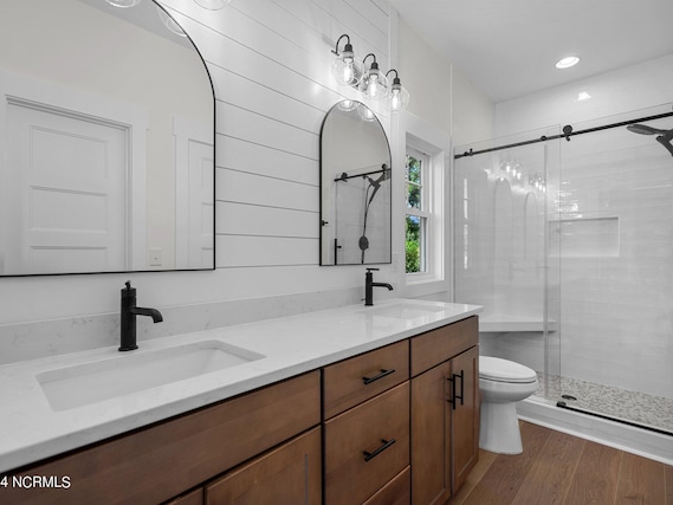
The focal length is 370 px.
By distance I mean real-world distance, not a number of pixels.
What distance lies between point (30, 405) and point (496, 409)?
2235 millimetres

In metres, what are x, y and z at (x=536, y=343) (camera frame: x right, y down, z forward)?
(1.63, 0.74, 2.98)

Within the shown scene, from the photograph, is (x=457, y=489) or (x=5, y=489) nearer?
(x=5, y=489)

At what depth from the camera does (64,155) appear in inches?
41.9

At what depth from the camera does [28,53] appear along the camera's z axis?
1.02 m

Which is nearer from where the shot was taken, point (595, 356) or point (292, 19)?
point (292, 19)

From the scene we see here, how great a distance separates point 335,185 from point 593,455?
2149mm

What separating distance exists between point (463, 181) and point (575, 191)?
929mm

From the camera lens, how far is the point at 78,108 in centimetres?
109

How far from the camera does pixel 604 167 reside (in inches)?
112

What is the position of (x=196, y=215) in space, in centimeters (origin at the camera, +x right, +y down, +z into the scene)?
(-50, -13, 135)

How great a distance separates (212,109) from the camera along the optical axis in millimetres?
1387

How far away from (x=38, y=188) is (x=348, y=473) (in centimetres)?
119

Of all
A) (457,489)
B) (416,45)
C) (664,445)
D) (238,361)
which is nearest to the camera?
(238,361)

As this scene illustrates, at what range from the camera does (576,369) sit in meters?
2.98

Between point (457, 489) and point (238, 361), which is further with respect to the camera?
point (457, 489)

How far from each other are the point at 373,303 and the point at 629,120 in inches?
90.2

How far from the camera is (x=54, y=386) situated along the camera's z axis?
3.00 feet

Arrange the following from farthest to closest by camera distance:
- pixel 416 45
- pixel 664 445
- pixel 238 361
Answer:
pixel 416 45 → pixel 664 445 → pixel 238 361

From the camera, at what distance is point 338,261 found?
1946 mm

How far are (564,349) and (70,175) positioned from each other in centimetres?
344

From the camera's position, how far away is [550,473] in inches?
76.6

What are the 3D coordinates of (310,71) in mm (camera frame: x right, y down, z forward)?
(-127, -890, 1818)
